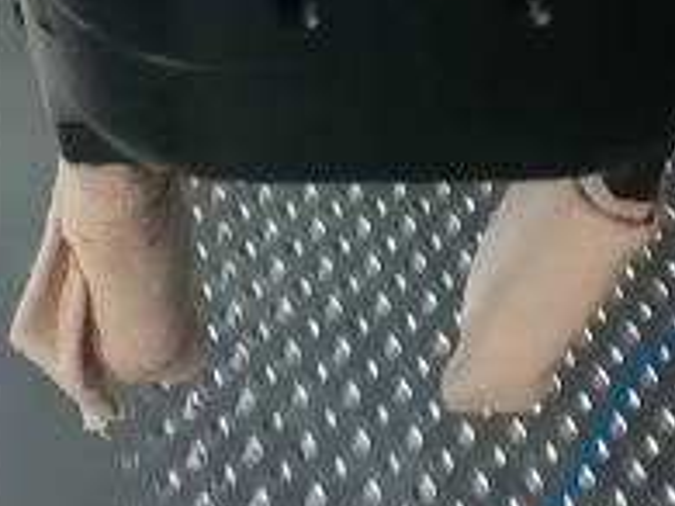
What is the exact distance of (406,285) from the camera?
435 millimetres

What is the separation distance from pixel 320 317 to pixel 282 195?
0.065 m

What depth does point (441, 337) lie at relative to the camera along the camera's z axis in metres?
0.421

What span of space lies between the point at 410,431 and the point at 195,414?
80 millimetres

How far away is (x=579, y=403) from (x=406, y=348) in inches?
2.76

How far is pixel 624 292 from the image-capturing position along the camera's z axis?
17.73 inches

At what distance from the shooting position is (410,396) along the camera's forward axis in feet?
1.319

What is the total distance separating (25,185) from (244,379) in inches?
5.20

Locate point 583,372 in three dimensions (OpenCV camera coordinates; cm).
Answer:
(9.6, 4.7, 42.0)

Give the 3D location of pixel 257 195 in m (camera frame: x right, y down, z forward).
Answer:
(-0.034, -0.025, 0.453)

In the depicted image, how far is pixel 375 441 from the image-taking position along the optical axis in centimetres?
38.6

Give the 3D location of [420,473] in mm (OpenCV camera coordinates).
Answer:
(30, 80, 381)

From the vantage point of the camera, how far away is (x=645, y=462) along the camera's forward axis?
1.308ft

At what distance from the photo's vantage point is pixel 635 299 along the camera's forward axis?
449 mm

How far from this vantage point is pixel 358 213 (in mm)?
456

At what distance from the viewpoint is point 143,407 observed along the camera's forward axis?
1.250ft
